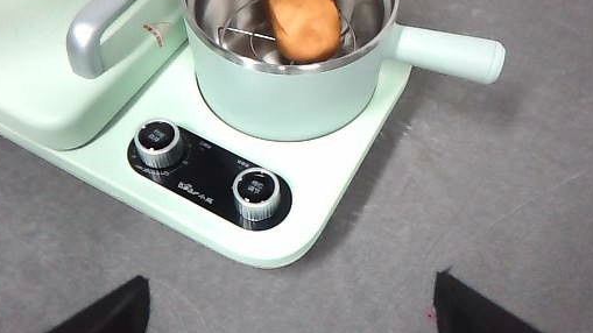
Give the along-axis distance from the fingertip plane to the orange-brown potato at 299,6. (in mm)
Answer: 282mm ahead.
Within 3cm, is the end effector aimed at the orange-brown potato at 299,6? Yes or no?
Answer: no
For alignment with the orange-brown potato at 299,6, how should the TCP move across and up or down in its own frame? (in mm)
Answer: Shift 7mm right and 43mm up.
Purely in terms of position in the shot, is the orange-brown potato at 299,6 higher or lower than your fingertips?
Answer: In the shot, the orange-brown potato at 299,6 appears higher than the fingertips.
